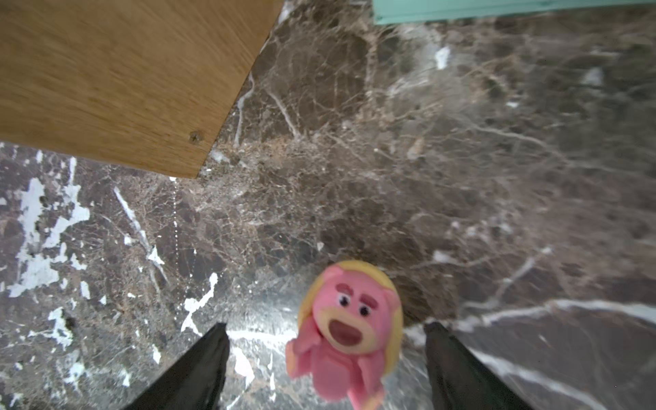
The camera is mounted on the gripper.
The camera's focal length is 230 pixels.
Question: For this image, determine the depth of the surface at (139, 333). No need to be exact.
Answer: Estimated at 7in.

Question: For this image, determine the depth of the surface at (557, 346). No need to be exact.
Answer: Estimated at 4in.

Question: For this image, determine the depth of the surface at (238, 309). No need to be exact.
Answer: Estimated at 6in.

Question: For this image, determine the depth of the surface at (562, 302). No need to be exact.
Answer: Estimated at 4in.

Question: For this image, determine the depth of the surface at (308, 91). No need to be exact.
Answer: Estimated at 6in.

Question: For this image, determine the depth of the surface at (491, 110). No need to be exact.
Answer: Estimated at 5in.

